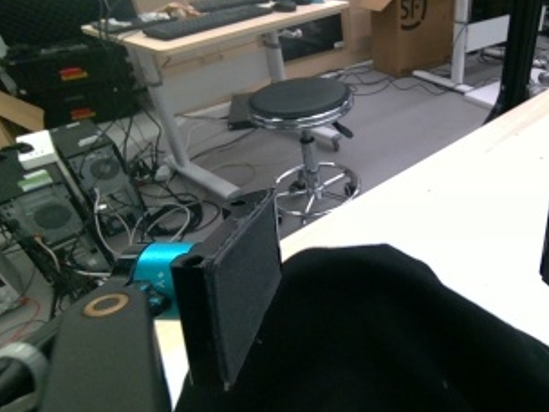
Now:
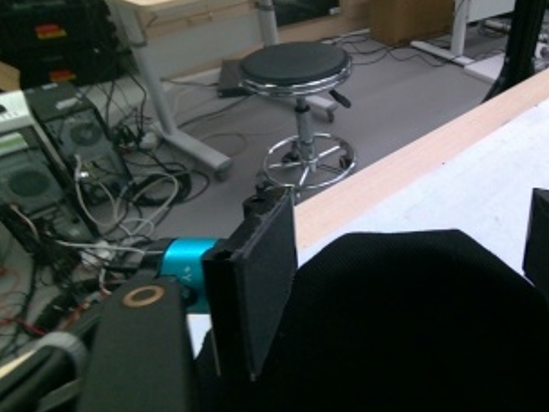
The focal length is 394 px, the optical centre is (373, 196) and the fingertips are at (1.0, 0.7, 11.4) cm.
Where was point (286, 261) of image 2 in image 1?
[267, 266]
